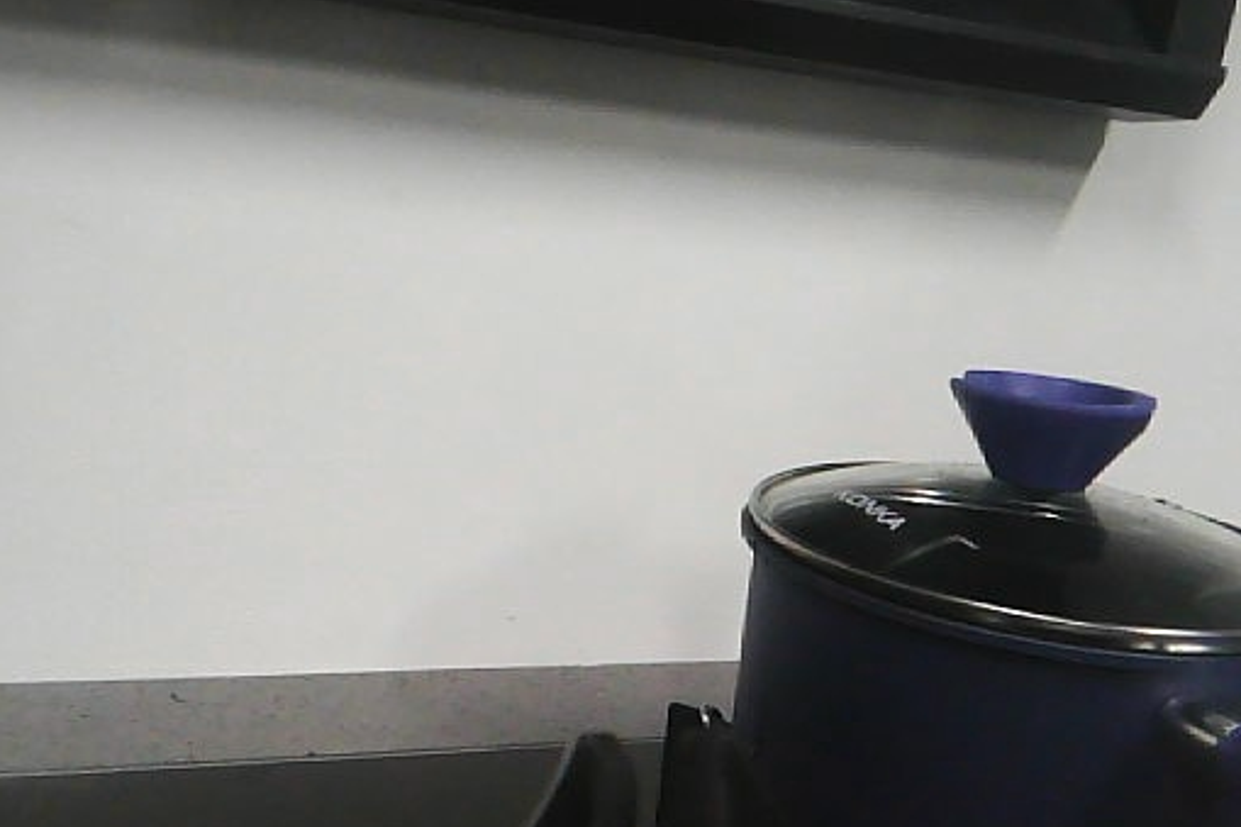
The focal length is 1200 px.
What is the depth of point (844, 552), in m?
0.328
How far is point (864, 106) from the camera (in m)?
0.600
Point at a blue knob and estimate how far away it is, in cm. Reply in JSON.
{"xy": [1052, 425], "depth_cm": 34.2}
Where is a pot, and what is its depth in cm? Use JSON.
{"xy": [974, 723], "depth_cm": 30.0}
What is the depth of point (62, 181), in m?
0.494
